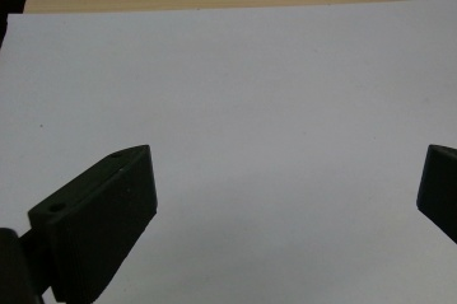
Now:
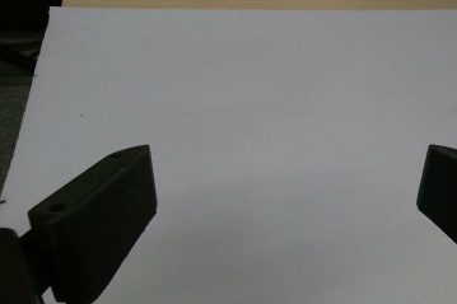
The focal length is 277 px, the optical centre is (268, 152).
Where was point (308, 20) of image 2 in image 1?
[279, 16]
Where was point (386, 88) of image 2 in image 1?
[358, 80]
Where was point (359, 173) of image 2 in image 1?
[330, 167]
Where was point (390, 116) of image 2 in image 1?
[362, 108]
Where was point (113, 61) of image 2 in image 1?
[77, 68]
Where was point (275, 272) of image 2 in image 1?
[245, 273]
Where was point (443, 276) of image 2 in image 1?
[414, 265]
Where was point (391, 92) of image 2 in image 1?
[363, 84]
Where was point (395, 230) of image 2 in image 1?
[366, 222]
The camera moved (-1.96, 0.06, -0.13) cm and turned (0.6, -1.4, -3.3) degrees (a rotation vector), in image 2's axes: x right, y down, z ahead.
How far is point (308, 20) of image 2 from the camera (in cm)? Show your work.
Match in image 1: (279, 16)
Lens distortion: small
Corrected for the turn = (279, 16) rotated by (-0.6, 1.4, 3.3) degrees = (293, 20)
Parallax in x = 293 - 308 = -15 px
Pixels from centre = 293 - 268 = 25 px
Depth = (focal length * move right - pixels from centre * move ahead) / parallax = (277 * (-1.96) - 25 * (-0.13)) / (-15) = (-542.92 - (-3.25)) / (-15) = -539.67 / (-15) = 36.0 cm
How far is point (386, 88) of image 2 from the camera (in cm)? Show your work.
Match in image 1: (358, 80)
Lens distortion: small
Corrected for the turn = (358, 80) rotated by (-0.6, 1.4, 3.3) degrees = (369, 88)
Parallax in x = 369 - 386 = -17 px
Pixels from centre = 369 - 268 = 101 px
Depth = (focal length * move right - pixels from centre * move ahead) / parallax = (277 * (-1.96) - 101 * (-0.13)) / (-17) = (-542.92 - (-13.13)) / (-17) = -529.79 / (-17) = 31.2 cm
